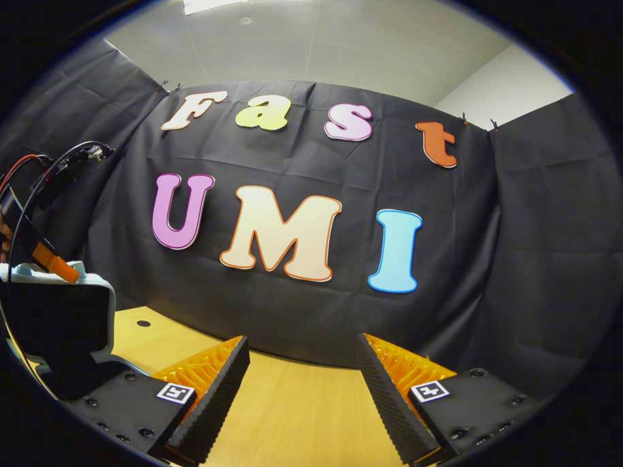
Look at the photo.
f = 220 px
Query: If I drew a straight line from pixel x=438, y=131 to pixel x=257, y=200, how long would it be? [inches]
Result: roughly 34.1 in
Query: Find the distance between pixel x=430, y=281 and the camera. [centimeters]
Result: roughly 65.8 cm
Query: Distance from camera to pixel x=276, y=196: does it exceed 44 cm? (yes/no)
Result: yes
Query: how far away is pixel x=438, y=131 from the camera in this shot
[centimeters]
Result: roughly 77.5 cm
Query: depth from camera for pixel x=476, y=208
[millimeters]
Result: roughly 701 mm
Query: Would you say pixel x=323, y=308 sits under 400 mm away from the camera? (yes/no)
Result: no
